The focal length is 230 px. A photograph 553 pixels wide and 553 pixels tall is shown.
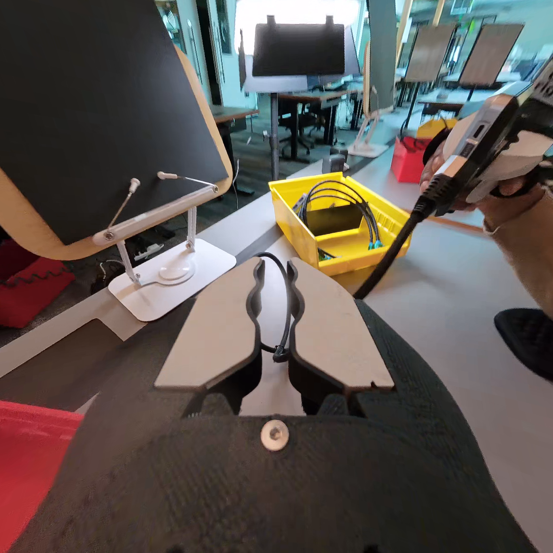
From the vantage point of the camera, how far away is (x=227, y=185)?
459 mm

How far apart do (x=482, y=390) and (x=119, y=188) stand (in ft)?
1.857

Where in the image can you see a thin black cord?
(288, 302)

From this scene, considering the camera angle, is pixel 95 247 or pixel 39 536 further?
pixel 95 247

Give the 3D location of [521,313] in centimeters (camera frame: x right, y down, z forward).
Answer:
(40.0, 6.0, 37.9)

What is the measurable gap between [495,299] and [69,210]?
2.247 feet

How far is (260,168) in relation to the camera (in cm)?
316.8

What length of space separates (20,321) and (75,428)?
1550mm

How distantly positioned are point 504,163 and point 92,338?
0.555 m

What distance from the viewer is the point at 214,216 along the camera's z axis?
2187 mm

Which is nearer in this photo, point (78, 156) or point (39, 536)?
point (39, 536)

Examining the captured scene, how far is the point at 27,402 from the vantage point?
308 mm

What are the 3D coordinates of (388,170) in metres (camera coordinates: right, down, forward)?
(0.445, -0.419, 0.919)

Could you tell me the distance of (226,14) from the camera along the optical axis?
436.7 centimetres

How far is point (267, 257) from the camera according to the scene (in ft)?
1.740

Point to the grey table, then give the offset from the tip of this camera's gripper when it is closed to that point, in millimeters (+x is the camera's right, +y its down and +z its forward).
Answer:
(434, 314), offset (276, 75, 261)

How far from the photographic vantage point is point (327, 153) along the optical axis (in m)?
3.601

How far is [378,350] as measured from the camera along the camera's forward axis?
73mm

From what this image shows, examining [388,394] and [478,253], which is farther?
[478,253]

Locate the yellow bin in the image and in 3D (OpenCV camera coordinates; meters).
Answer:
(344, 263), at (0.130, -0.025, 0.445)
